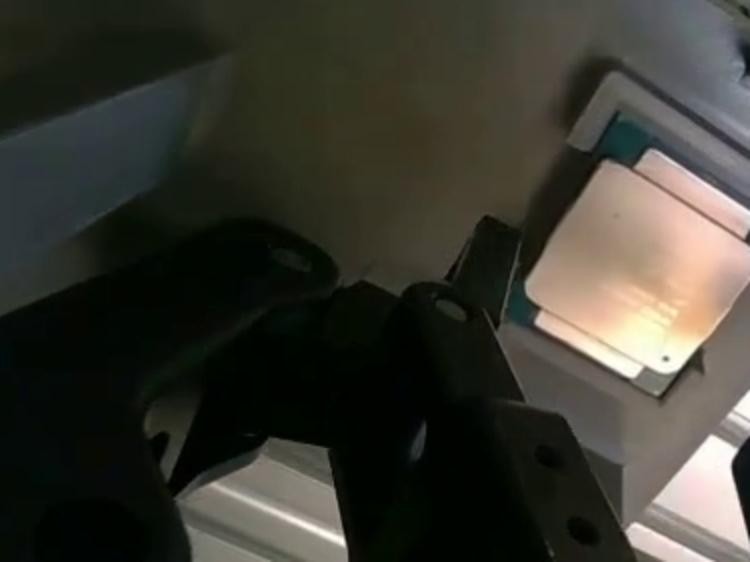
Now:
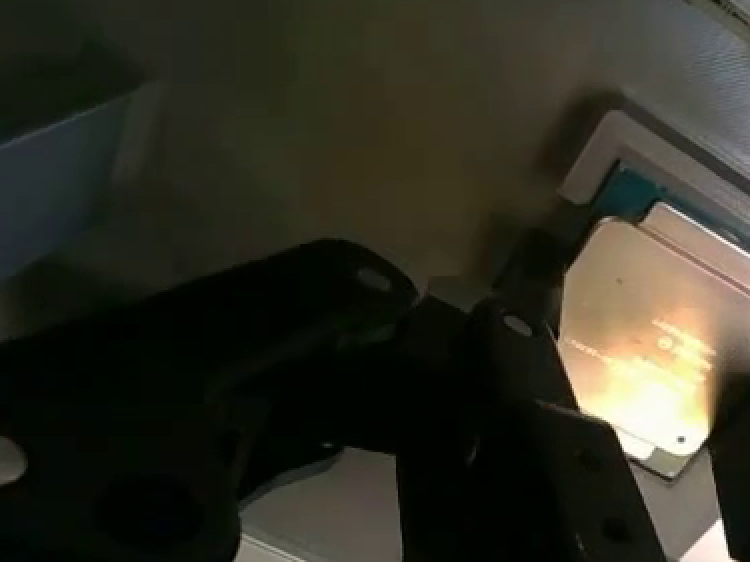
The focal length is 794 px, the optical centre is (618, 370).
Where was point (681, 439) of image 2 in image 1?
[665, 358]
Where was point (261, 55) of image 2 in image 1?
[318, 27]
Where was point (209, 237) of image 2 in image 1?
[267, 184]
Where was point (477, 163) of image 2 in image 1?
[497, 119]
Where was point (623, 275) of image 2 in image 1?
[621, 210]
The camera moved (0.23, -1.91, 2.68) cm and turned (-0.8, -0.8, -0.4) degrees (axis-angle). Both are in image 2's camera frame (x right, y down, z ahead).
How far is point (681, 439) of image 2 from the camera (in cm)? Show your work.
Same point in image 1: (665, 358)
Lens distortion: small
With the camera's turn undone = (665, 358) rotated by (0.8, 0.8, 0.4) degrees = (676, 347)
Disparity in y = 347 - 439 = -92 px
Pixels from centre = 347 - 370 = -23 px
Depth = (focal length × move down - pixels from centre × move ahead) / disparity = (794 × (-1.91) - (-23) × 2.68) / (-92) = (-1516.54 - (-61.64)) / (-92) = -1454.9 / (-92) = 15.8 cm
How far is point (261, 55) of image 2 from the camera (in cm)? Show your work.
Same point in image 1: (318, 27)
Lens distortion: small
With the camera's turn undone = (318, 27) rotated by (0.8, 0.8, 0.4) degrees = (331, 14)
Disparity in x = 331 - 261 = 70 px
Pixels from centre = 331 - 618 = -287 px
Depth = (focal length × move right - pixels from centre × move ahead) / disparity = (794 × 0.23 - (-287) × 2.68) / 70 = (182.62 - (-769.16)) / 70 = 951.78 / 70 = 13.6 cm
